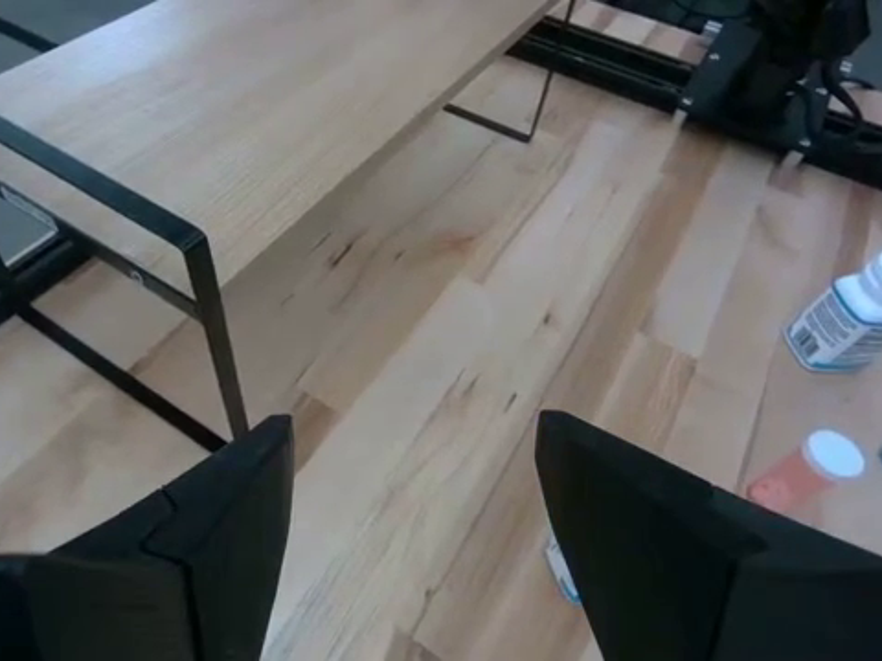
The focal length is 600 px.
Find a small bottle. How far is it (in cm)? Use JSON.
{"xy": [825, 461], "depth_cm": 29.8}
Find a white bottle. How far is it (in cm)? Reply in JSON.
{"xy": [875, 303], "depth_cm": 36.3}
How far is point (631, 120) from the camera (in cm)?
58.3
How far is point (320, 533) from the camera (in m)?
0.326
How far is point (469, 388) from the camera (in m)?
0.387
